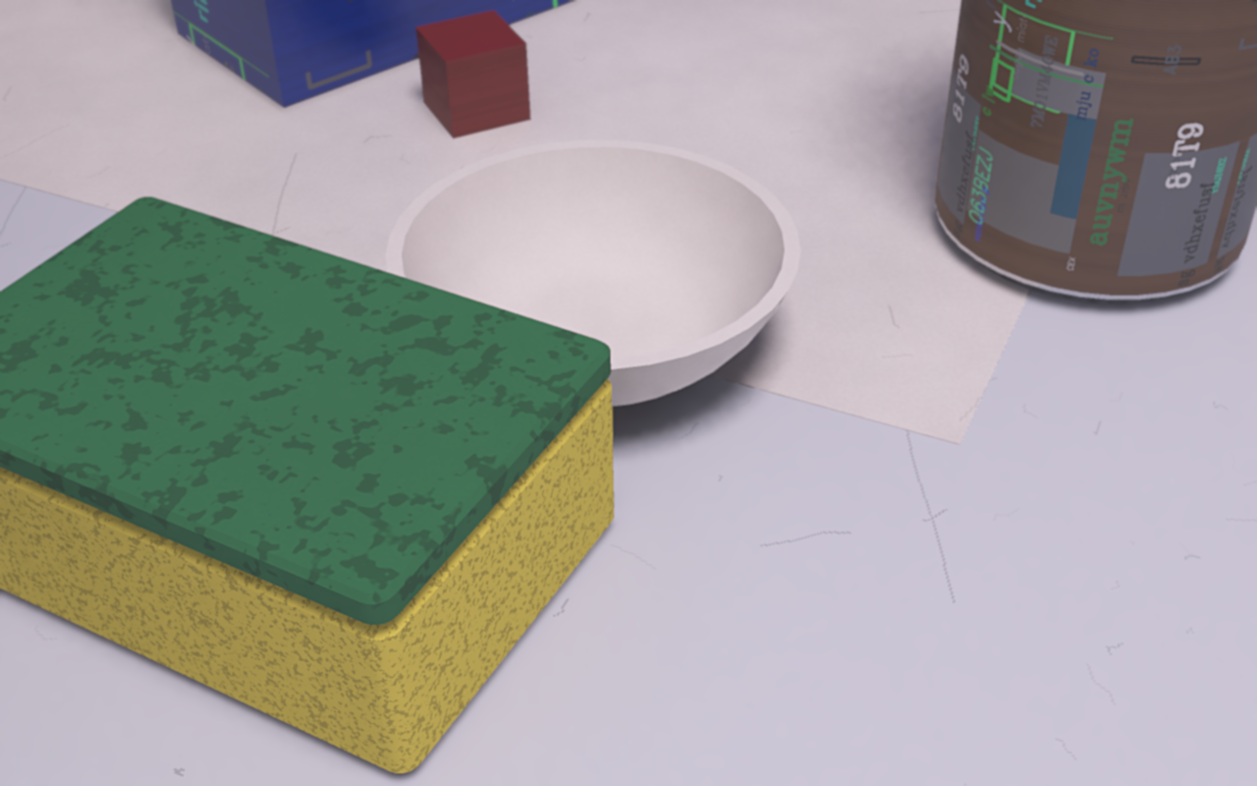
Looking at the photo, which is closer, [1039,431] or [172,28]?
[1039,431]

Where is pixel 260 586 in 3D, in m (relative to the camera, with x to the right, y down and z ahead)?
(-0.051, 0.027, 0.213)

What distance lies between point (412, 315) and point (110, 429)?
5.0cm

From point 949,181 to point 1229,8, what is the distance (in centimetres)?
7.0

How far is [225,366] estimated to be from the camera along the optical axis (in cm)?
24.0

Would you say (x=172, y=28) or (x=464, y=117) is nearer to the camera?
(x=464, y=117)

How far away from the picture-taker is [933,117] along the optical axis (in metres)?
0.38

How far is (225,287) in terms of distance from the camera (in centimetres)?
25.7

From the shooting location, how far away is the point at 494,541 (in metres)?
0.23

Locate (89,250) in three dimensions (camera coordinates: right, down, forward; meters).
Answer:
(-0.093, -0.025, 0.266)

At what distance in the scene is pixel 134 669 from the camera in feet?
0.80

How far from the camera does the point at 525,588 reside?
0.788 feet

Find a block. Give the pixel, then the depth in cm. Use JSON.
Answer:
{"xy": [473, 73], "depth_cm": 36.4}

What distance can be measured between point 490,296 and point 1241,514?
14.7 centimetres

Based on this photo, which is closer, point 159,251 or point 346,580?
point 346,580

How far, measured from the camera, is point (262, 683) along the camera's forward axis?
0.747ft

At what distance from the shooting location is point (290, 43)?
1.232 feet

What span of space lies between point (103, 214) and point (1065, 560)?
0.22 meters
